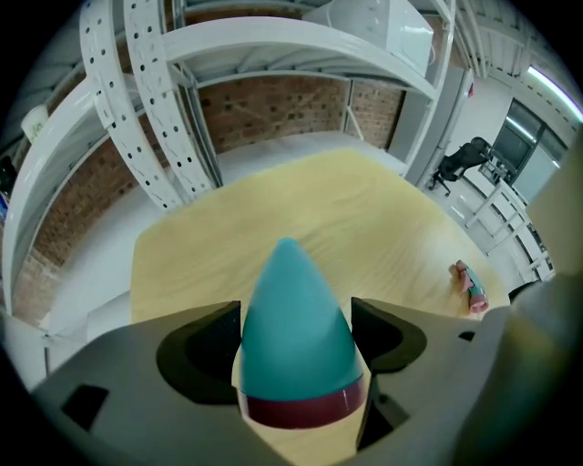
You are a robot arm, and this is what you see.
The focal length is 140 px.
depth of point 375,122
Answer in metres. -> 1.048 m
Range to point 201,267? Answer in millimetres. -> 165 mm
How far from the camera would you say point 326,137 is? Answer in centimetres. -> 76.3 cm
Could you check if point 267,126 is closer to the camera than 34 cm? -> no
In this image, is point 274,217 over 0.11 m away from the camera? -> yes
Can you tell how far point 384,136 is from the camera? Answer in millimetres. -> 1242 mm
